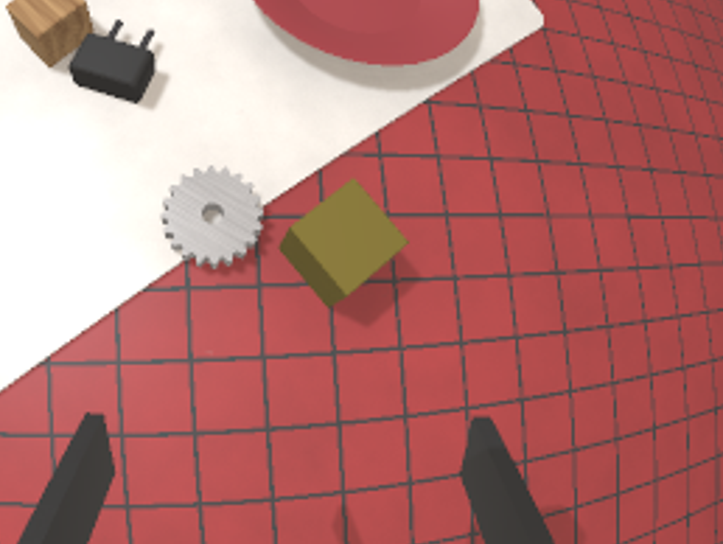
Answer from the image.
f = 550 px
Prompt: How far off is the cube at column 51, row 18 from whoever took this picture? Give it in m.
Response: The cube at column 51, row 18 has a depth from the camera of 0.220 metres.

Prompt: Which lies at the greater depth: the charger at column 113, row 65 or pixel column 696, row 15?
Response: Seen from the camera, of the charger at column 113, row 65 and pixel column 696, row 15 the further one is pixel column 696, row 15.

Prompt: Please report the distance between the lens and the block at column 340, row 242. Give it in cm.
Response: From where the picture was taken, the block at column 340, row 242 is about 23.4 centimetres away.

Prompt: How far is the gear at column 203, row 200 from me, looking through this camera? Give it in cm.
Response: The distance between the lens and the gear at column 203, row 200 is 24.5 centimetres.

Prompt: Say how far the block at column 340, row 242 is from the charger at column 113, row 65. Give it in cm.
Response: Going straight from the block at column 340, row 242 to the charger at column 113, row 65 covers 14.1 centimetres.

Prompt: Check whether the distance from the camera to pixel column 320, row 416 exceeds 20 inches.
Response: No

